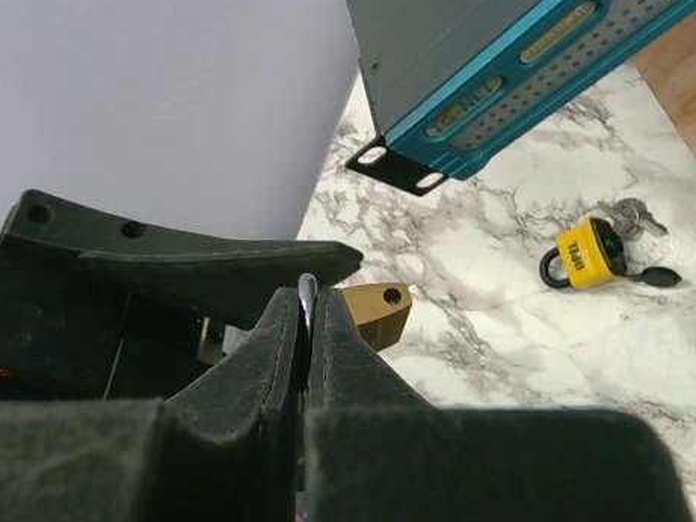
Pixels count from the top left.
Camera distance of the surface at (547, 328)? Answer: about 19 inches
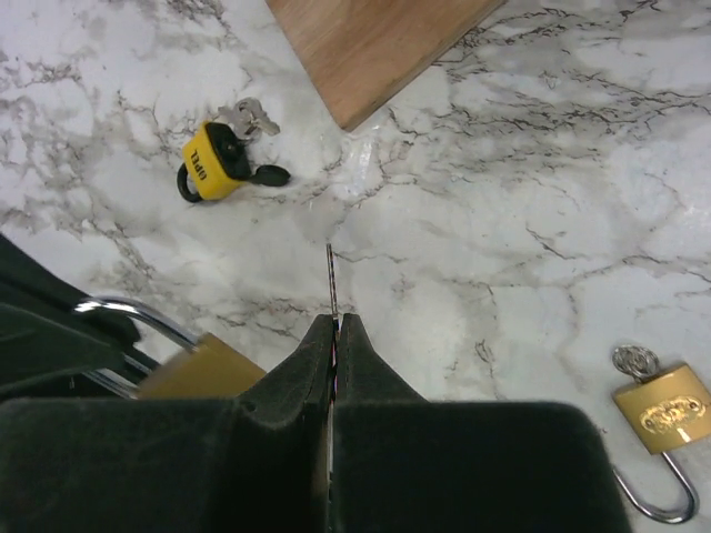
Camera distance of the surface at (23, 375)? Answer: about 8 inches
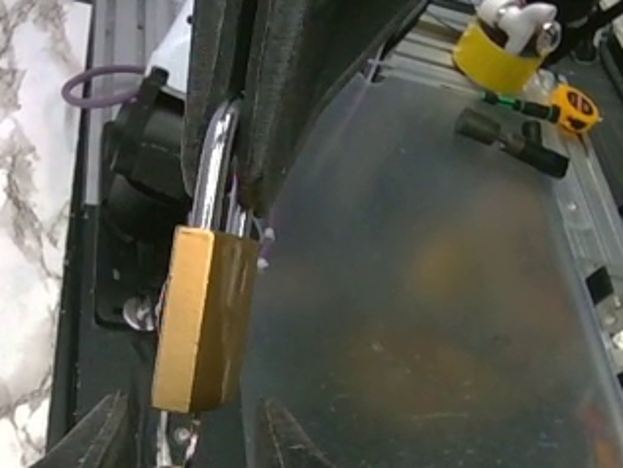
Camera distance of the surface at (321, 337)? Answer: about 25 inches
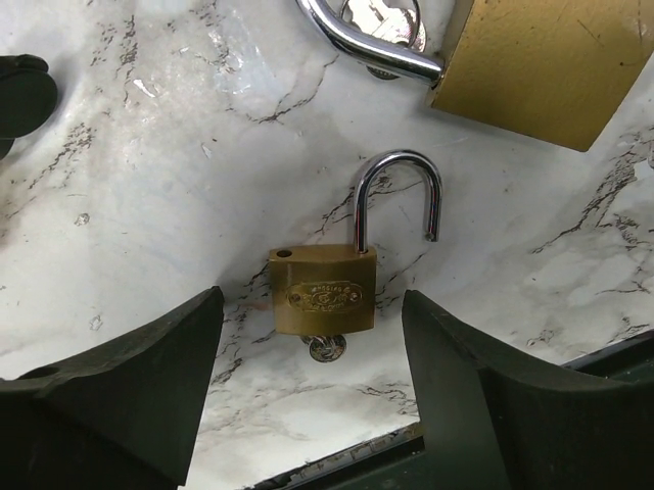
Camera distance of the surface at (388, 218)? Answer: about 6 inches
